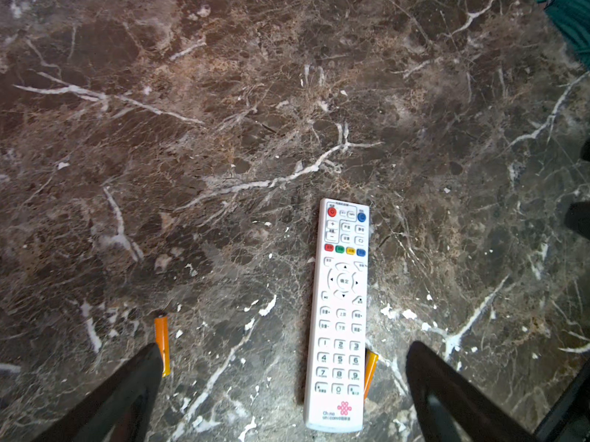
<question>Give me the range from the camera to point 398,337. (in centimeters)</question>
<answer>~25.5cm</answer>
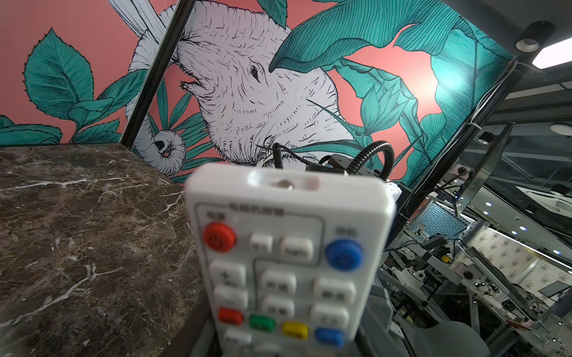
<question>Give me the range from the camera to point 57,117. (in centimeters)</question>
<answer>~55.9cm</answer>
